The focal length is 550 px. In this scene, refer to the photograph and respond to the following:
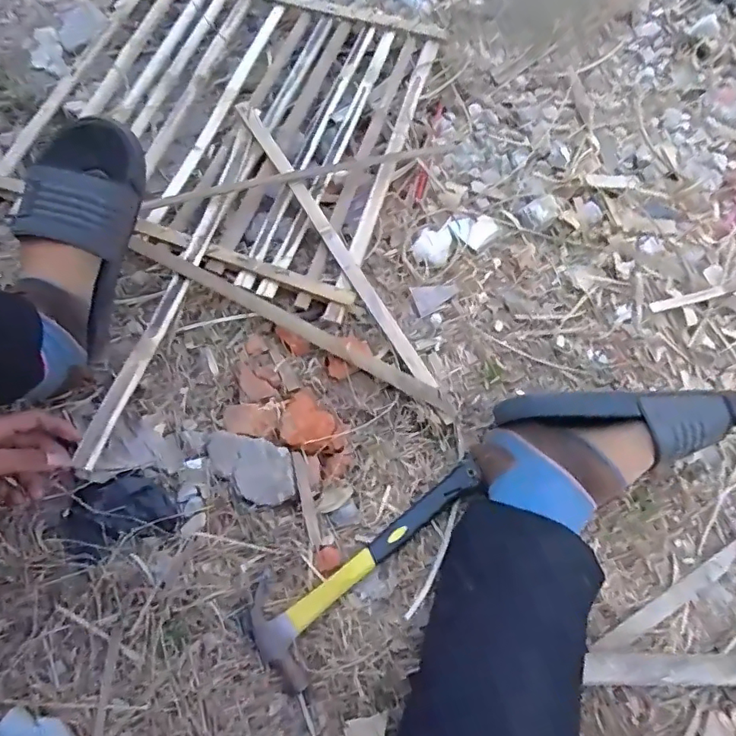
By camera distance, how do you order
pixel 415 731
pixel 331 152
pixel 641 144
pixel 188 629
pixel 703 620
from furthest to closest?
1. pixel 641 144
2. pixel 331 152
3. pixel 703 620
4. pixel 188 629
5. pixel 415 731

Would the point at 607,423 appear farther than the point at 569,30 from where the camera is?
No

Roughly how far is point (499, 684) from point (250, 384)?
364mm

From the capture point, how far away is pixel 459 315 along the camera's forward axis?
2.207ft

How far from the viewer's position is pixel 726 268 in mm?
717

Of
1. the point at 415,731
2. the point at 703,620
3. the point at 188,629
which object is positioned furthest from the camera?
the point at 703,620

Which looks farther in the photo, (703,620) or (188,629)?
(703,620)

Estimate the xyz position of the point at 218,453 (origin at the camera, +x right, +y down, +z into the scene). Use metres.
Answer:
(-0.154, 0.088, 0.557)

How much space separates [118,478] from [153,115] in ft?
1.605

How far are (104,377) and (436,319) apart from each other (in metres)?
0.384

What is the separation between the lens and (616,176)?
775 mm

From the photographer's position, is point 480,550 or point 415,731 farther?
point 480,550

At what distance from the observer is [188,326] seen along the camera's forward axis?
2.038 feet

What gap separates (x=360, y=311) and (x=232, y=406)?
188 mm

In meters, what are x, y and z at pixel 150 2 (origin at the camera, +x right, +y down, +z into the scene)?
(-0.325, -0.545, 0.808)

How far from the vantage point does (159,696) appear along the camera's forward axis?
45.9 cm

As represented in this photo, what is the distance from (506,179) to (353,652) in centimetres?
62.6

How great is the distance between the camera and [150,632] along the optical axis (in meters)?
0.480

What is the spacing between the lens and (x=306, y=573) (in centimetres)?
51.6

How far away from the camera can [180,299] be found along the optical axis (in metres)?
0.604

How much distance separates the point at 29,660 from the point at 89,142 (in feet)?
1.549

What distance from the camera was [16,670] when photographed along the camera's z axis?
466 millimetres

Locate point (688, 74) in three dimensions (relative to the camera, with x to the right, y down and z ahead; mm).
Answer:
(502, -460, 871)
